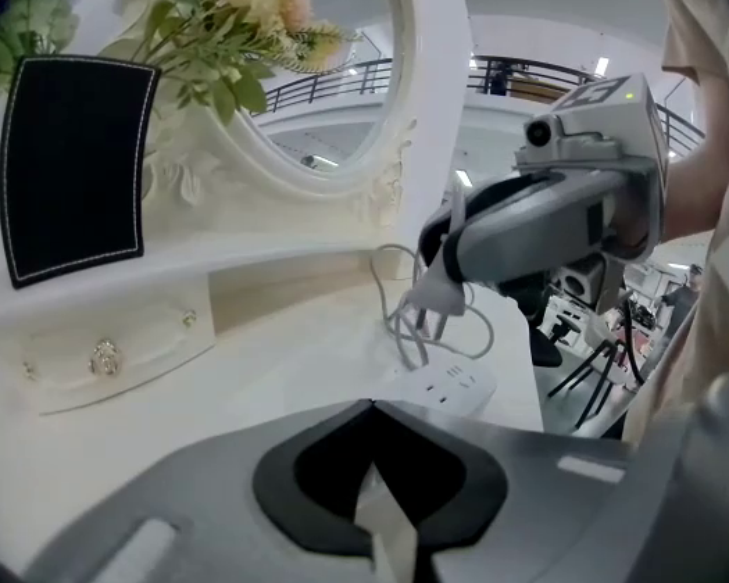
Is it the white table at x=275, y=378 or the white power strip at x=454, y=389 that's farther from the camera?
the white table
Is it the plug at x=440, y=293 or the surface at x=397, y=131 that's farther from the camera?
the surface at x=397, y=131
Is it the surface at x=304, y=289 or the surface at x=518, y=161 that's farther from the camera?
the surface at x=304, y=289
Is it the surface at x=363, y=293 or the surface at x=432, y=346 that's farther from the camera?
the surface at x=363, y=293
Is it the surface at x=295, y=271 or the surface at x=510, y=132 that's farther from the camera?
the surface at x=510, y=132
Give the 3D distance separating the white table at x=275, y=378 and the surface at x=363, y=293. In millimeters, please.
235 mm
